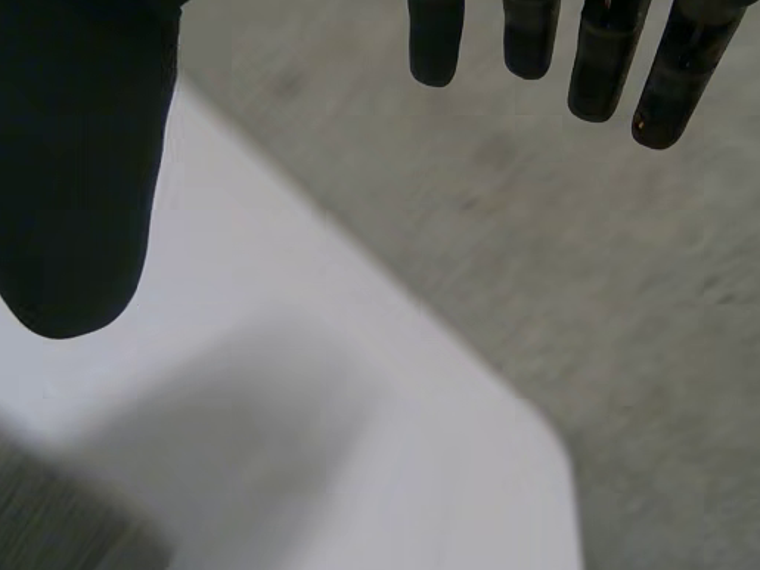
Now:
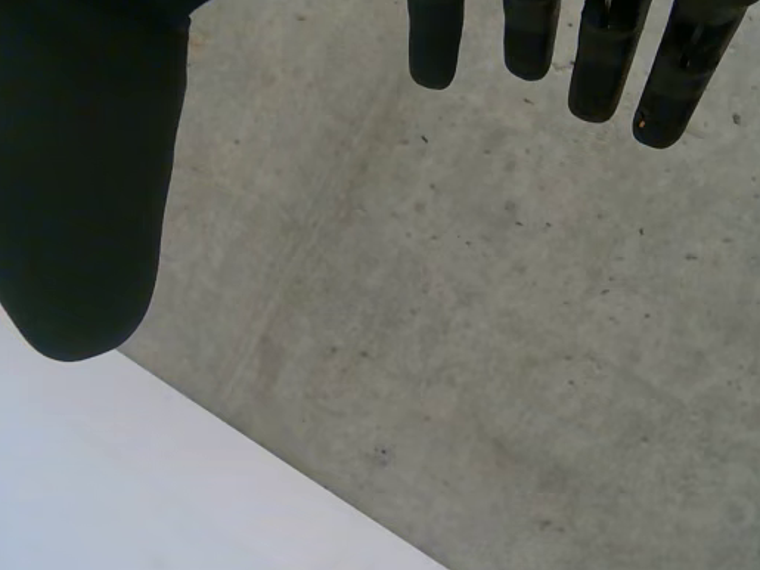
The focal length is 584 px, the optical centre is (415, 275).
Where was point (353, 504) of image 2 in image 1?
[246, 139]
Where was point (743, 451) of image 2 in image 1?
[727, 160]
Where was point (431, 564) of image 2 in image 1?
[326, 224]
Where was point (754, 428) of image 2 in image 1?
[752, 135]
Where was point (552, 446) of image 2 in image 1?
[503, 111]
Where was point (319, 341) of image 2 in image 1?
out of view
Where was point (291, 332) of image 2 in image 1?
out of view
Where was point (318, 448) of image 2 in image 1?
[213, 61]
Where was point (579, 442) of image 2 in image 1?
[536, 111]
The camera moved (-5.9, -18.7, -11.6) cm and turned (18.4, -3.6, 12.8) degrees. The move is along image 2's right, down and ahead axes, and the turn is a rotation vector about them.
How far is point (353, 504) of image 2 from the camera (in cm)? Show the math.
Match in image 1: (246, 139)
Lens distortion: small
Without the rotation = (246, 139) rotated by (-18.4, 3.6, -12.8) degrees = (283, 364)
Parallax in y = 364 - 504 = -140 px
Pixels from centre = 364 - 275 = 89 px
Depth = (focal length · move down - pixels from centre · move ahead) / parallax = (584 · (-18.7) - 89 · (-11.6)) / (-140) = (-10920.8 - (-1032.4)) / (-140) = -9888.4 / (-140) = 70.6 cm
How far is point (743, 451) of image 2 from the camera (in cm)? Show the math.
Match in image 1: (727, 160)
Lens distortion: small
Without the rotation = (727, 160) rotated by (-18.4, 3.6, -12.8) degrees = (752, 276)
Parallax in y = 276 - 451 = -175 px
Pixels from centre = 276 - 275 = 1 px
Depth = (focal length · move down - pixels from centre · move ahead) / parallax = (584 · (-18.7) - 1 · (-11.6)) / (-175) = (-10920.8 - (-11.6)) / (-175) = -10909.2 / (-175) = 62.3 cm
